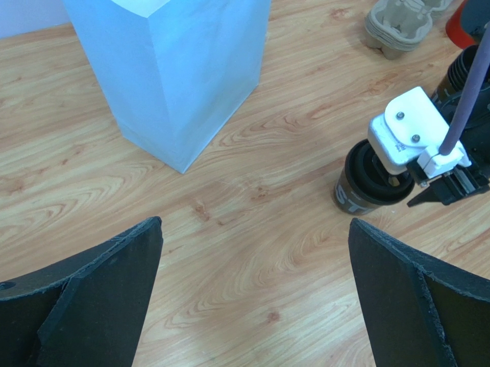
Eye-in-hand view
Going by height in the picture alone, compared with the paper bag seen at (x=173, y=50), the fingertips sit lower.
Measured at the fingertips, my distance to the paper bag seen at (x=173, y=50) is 21.2 cm.
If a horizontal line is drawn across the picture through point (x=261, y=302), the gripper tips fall above it.
